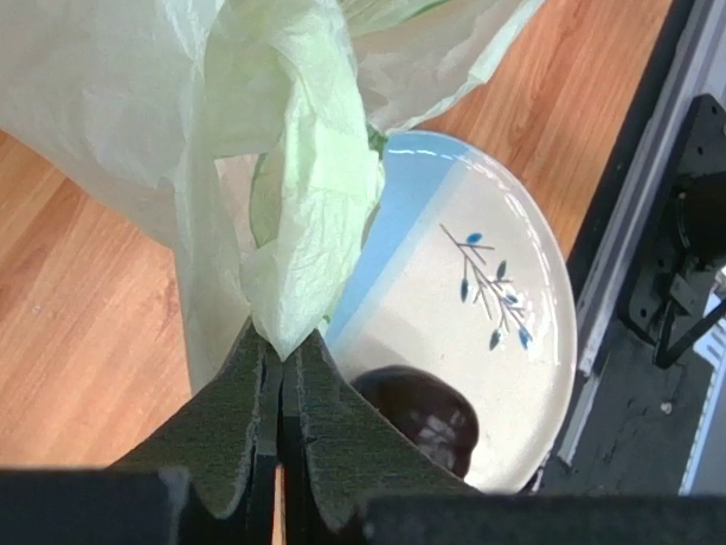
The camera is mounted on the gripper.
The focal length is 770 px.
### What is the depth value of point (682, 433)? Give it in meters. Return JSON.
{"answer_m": 0.538}

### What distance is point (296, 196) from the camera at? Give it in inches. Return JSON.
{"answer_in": 5.2}

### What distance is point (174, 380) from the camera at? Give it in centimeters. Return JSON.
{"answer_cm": 34.0}

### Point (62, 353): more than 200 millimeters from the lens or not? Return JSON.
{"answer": true}

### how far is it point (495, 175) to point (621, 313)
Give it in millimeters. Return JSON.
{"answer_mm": 138}

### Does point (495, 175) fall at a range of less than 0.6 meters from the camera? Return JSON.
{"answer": true}

